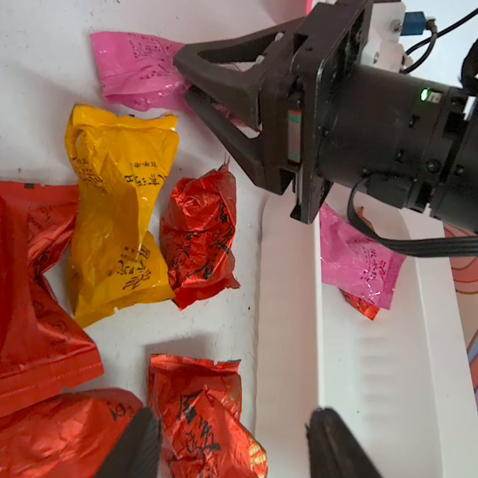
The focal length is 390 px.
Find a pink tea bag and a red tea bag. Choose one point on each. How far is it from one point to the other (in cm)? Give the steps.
Pink tea bag: at (361, 267), depth ≈ 32.6 cm
Red tea bag: at (214, 454), depth ≈ 19.3 cm
Offset in the image plane ≈ 13.5 cm
Depth offset = 32.6 - 19.3 = 13.3 cm
Distance = sqrt(offset in the image plane^2 + depth offset^2) = sqrt(13.5^2 + 13.3^2) = 19.0 cm
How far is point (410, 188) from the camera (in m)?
0.18
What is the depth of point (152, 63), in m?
0.25
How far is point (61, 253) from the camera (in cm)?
18.9
